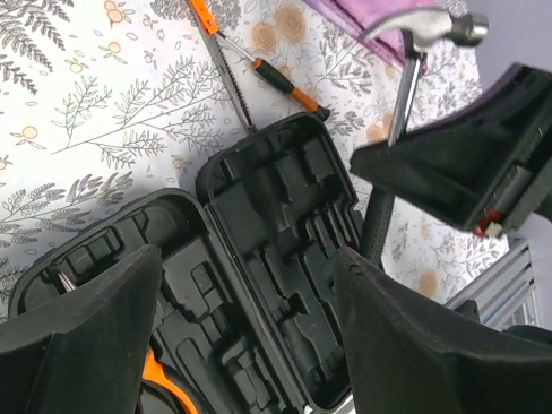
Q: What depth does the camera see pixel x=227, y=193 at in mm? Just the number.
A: 355
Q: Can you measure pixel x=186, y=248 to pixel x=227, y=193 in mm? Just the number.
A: 62
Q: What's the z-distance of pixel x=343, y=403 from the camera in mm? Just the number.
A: 457
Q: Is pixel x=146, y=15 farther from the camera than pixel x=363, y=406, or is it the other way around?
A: pixel x=146, y=15
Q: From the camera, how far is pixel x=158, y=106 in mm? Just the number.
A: 334
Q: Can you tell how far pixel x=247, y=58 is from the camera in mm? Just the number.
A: 390
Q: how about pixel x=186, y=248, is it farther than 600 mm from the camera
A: No
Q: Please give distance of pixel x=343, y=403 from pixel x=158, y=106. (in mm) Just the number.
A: 343
